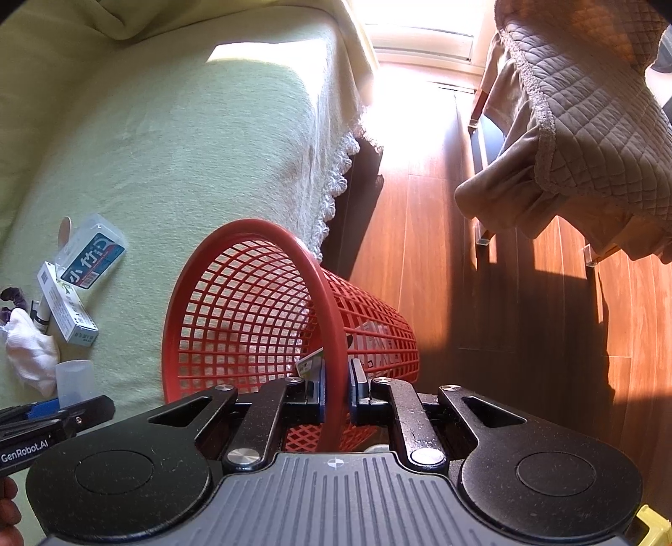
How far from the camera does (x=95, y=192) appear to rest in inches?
12.89

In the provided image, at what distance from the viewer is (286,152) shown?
1.173 ft

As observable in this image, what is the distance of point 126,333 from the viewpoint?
284 mm

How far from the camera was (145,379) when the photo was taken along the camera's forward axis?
27.8 centimetres

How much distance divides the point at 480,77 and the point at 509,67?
0.609m

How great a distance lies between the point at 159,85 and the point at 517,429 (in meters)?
0.577

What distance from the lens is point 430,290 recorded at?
67.8cm

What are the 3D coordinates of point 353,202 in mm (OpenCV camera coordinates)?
(51, -221, 738)

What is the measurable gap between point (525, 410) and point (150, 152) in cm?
85.7

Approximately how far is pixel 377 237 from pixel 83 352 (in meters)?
0.619

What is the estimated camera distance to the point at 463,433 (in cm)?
6.8

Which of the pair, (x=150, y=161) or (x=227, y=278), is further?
(x=150, y=161)

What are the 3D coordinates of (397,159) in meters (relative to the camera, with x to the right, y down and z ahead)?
(0.170, -0.349, 0.755)

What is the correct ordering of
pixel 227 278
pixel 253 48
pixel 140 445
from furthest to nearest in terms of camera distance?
pixel 253 48 → pixel 227 278 → pixel 140 445

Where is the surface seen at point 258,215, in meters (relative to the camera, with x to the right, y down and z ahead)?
(-0.079, -0.086, 0.330)

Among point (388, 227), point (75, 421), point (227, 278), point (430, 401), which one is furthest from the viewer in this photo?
point (388, 227)

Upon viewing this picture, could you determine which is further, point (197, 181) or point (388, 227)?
point (388, 227)

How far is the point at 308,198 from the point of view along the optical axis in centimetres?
49.6

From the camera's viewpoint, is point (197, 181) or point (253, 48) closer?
point (197, 181)

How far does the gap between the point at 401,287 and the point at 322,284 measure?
1.922ft

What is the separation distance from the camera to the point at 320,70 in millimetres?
402

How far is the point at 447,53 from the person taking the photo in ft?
2.597

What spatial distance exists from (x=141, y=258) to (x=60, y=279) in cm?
11.3
